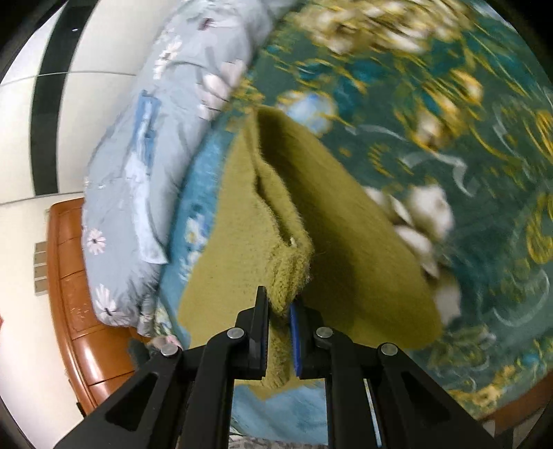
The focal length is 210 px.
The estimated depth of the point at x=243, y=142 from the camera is 17.7 centimeters.
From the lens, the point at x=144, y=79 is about 56.2 centimeters away.
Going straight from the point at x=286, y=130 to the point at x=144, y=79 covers 85.8 centimeters.
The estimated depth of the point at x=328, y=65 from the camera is 17.5 centimeters.
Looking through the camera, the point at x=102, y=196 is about 77.2 centimeters away.
